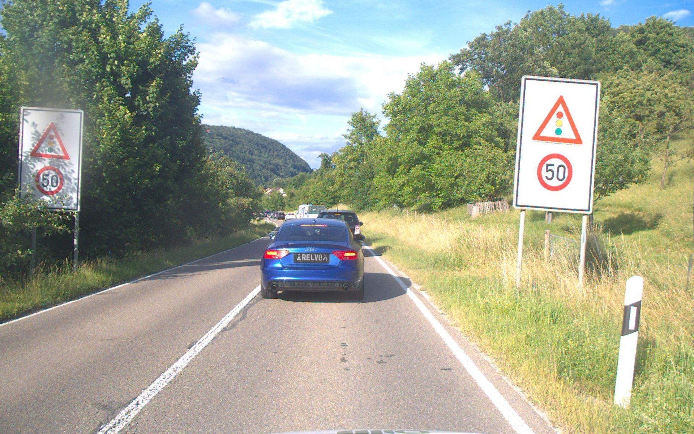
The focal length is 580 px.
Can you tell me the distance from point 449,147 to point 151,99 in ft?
104

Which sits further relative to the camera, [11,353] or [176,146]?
[176,146]

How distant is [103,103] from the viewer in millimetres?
17005

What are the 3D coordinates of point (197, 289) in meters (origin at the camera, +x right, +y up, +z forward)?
(-3.01, -1.40, 11.31)

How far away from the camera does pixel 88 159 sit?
14.4 m

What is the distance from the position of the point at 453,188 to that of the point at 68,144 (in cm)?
3853

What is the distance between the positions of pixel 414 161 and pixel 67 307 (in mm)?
38074

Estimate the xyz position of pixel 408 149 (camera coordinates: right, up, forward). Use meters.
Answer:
(4.27, 4.65, 44.56)

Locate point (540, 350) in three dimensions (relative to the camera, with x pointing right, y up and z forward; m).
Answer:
(1.94, -1.35, 6.01)

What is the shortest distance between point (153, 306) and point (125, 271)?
455cm

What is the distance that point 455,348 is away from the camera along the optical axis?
6.62m

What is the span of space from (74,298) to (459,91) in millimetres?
40174

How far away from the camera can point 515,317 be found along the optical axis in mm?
7645

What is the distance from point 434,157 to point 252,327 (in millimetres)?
39470

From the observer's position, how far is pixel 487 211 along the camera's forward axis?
36.9 meters

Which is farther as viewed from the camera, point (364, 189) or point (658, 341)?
point (364, 189)

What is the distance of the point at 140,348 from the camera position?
647 centimetres

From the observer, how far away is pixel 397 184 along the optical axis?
4673 cm

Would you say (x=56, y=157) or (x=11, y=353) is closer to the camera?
(x=11, y=353)

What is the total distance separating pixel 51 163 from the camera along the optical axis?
474 inches

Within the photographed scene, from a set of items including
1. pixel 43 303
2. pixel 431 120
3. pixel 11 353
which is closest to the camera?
pixel 11 353

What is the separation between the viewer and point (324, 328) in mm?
7714

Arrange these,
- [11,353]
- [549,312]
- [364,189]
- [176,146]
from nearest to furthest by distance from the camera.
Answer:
[11,353] → [549,312] → [176,146] → [364,189]
